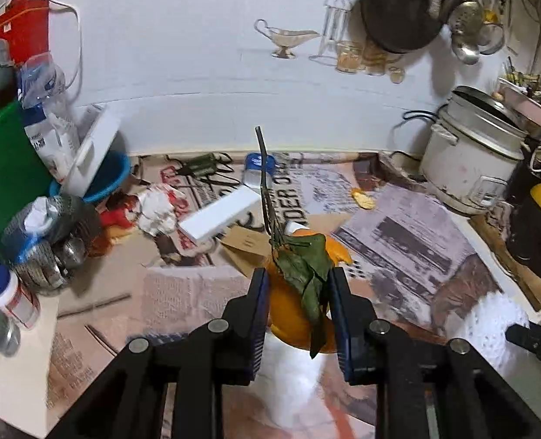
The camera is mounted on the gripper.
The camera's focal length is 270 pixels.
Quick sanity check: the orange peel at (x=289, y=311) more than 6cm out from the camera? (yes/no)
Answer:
Yes.
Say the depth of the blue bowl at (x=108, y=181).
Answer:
43.9cm.
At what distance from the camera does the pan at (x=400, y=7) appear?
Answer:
33.5cm.
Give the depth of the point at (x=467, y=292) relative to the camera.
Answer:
36.6cm.
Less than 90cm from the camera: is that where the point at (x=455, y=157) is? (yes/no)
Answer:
Yes.
